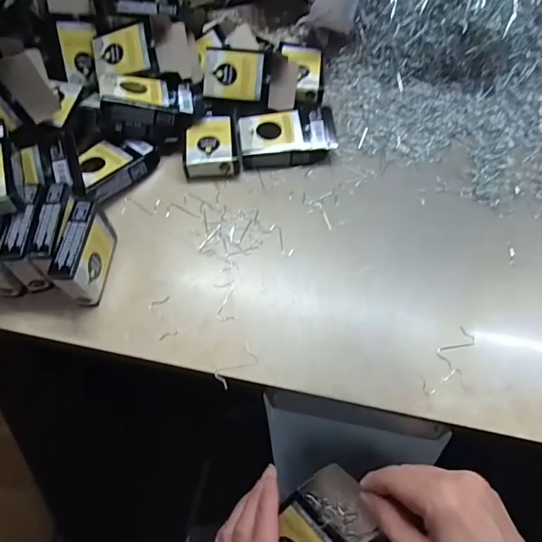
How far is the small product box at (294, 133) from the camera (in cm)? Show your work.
Opposite edges: (239, 145), (336, 131)
Actual size ≈ 10.3 cm
Size in the image = √((336 − 239)² + (145 − 131)²) = 98 px
Focal length ≈ 430 px
Depth = focal length × actual size ÷ size in the image = 430 × 10.3 ÷ 98 = 45.2 cm
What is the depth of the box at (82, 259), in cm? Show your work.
Opposite edges: (102, 210), (70, 297)
Actual size ≈ 7.8 cm
Size in the image = √((102 − 70)² + (297 − 210)²) = 93 px
Depth = focal length × actual size ÷ size in the image = 430 × 7.8 ÷ 93 = 36.1 cm
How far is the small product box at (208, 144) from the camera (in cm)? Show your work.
Opposite edges: (212, 116), (212, 178)
Actual size ≈ 6.5 cm
Size in the image = 178 − 116 = 62 px
Depth = focal length × actual size ÷ size in the image = 430 × 6.5 ÷ 62 = 45.1 cm
